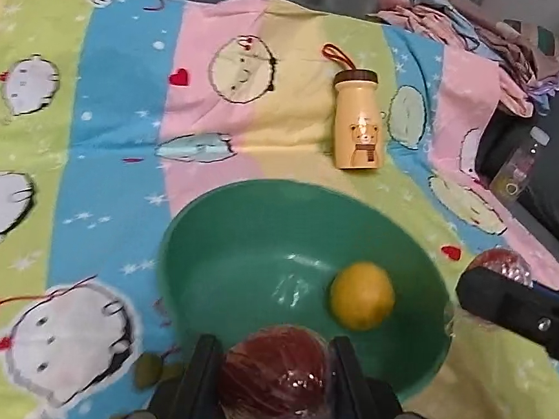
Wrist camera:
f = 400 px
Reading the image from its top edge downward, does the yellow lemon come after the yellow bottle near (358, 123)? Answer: yes
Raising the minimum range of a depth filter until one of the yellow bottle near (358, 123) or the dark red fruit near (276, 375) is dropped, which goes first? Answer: the dark red fruit
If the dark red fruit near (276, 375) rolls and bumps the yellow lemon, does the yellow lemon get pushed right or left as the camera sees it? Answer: right
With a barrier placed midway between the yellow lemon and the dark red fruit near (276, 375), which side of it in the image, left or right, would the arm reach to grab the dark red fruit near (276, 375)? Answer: left
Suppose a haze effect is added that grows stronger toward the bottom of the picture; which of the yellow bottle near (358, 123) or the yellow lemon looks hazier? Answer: the yellow lemon
